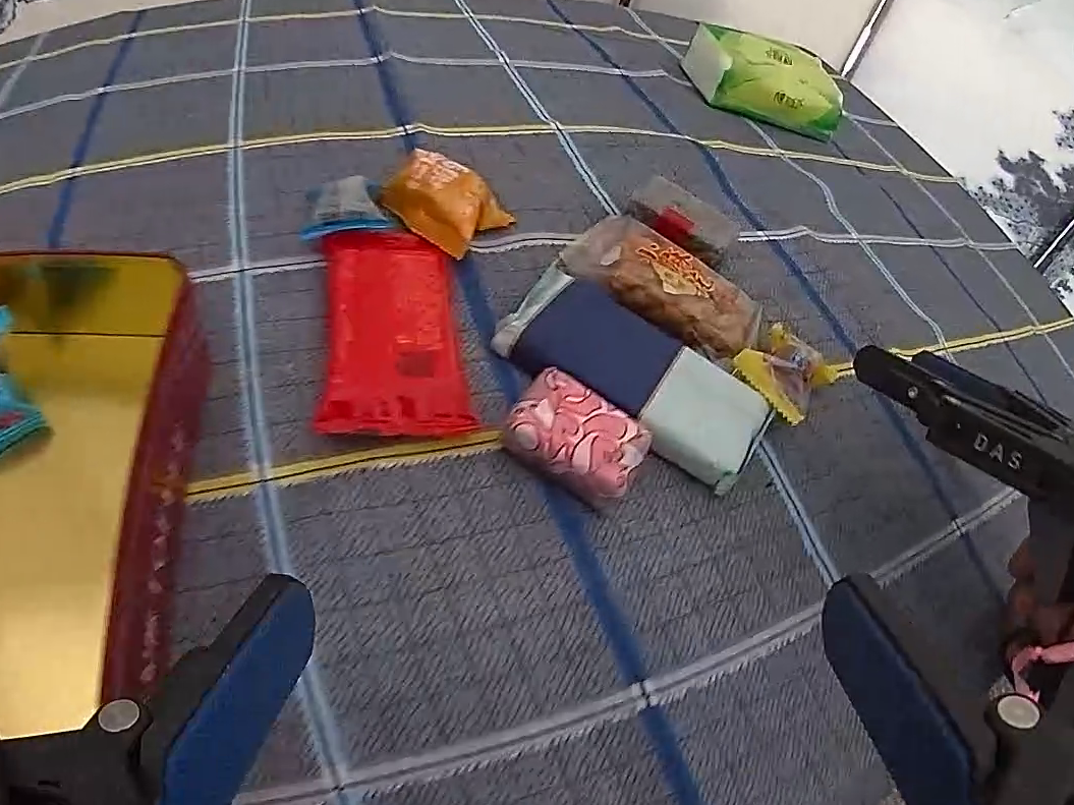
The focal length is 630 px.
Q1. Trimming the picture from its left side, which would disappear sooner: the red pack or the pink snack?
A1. the red pack

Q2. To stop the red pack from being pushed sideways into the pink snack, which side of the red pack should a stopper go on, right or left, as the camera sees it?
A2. right

